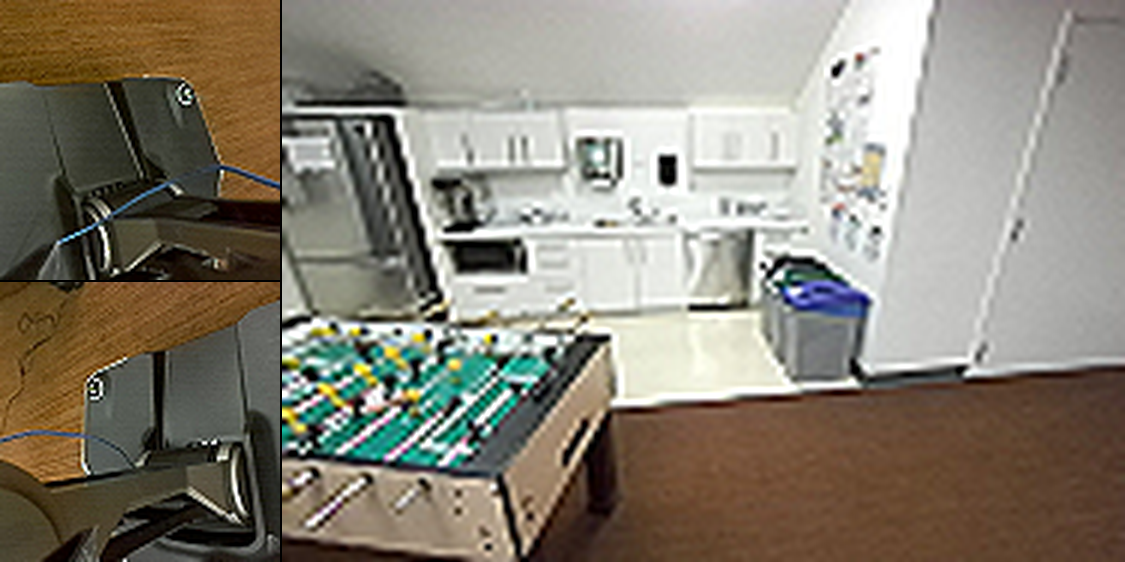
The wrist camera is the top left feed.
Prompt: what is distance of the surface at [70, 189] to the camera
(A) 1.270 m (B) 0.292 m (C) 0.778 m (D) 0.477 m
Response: (D)

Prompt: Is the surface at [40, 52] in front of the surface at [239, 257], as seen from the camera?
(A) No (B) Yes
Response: (A)

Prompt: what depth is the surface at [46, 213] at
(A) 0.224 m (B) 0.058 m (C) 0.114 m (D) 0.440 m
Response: (D)

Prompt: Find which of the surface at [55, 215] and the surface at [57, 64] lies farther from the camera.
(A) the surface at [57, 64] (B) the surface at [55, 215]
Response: (A)

